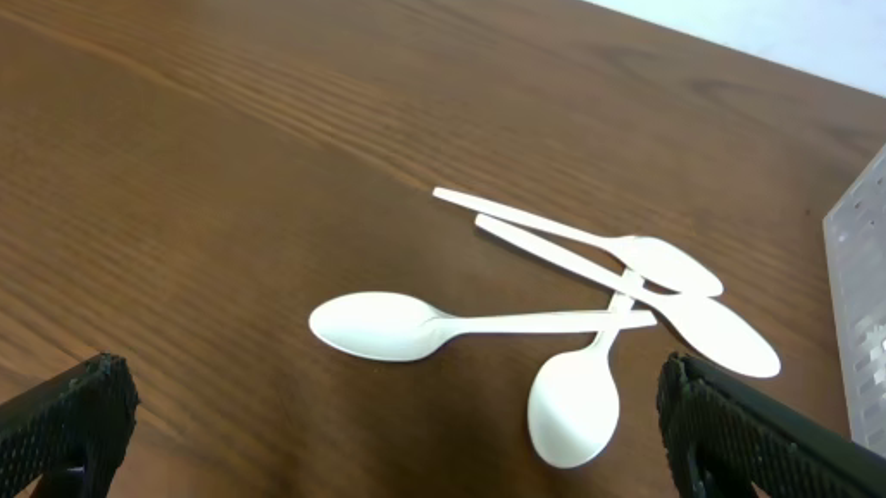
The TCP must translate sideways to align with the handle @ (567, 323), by 8.6 centimeters right.
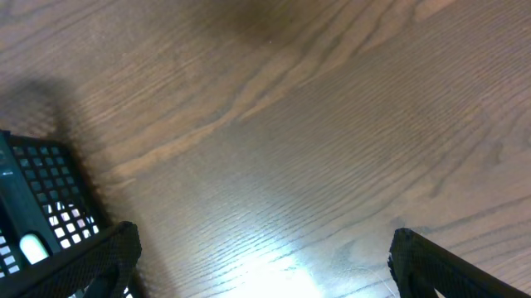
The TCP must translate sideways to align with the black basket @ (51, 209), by 20.0 centimeters left.
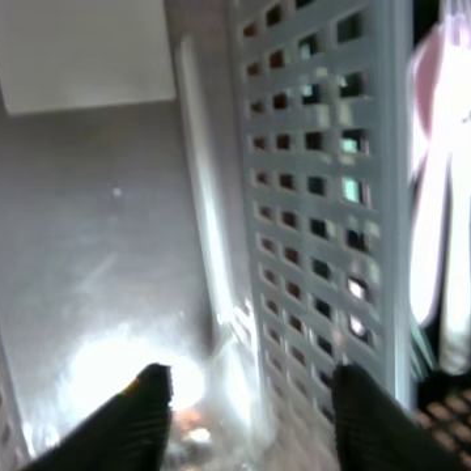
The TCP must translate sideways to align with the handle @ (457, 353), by 11.5 centimeters right.
